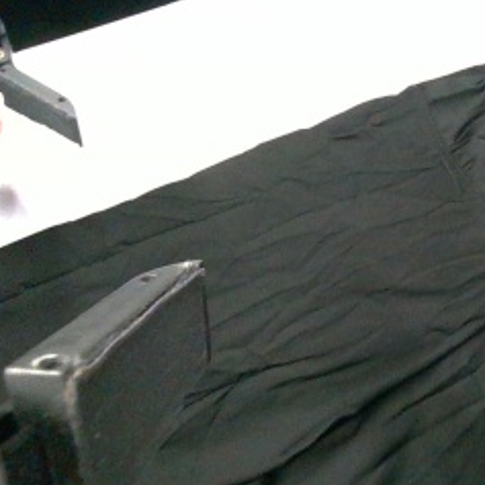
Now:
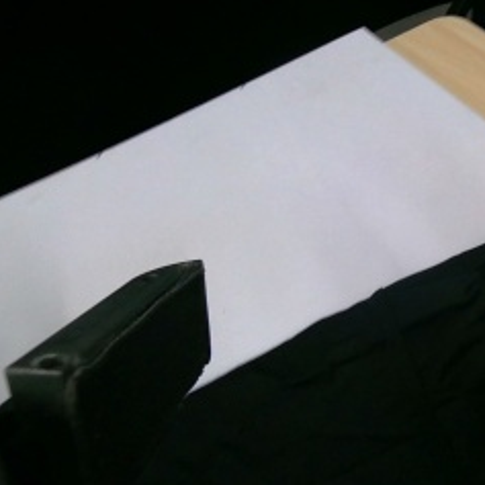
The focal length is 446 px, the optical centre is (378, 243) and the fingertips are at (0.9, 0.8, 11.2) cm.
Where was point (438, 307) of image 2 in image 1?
[456, 92]
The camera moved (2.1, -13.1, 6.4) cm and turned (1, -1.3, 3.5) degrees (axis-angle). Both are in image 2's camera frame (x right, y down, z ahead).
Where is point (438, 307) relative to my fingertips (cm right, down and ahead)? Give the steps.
Match in image 1: (456, 92)
Lens distortion: small
With the camera's turn undone = (456, 92) rotated by (-1, 1.3, -3.5) degrees = (457, 95)
Shift in y = 95 - 307 = -212 px
Pixels from centre = 95 - 243 = -148 px
Depth = (focal length * move down - pixels from centre * move ahead) / shift = (446 * (-13.1) - (-148) * 6.4) / (-212) = (-5842.6 - (-947.2)) / (-212) = -4895.4 / (-212) = 23.1 cm
Right of the camera = (x - centre x) * depth / focal length = (438 - 378) * 23.1 / 446 = 3.1 cm
Down from the camera = (y - centre y) * depth / focal length = (307 - 243) * 23.1 / 446 = 3.3 cm
Offset = (right, down, depth) - fingertips = (3.1, 3.3, 23.1) - (0.9, 0.8, 11.2) = (2.2, 2.5, 11.9) cm
If I closed now, would that point be between the fingertips? no
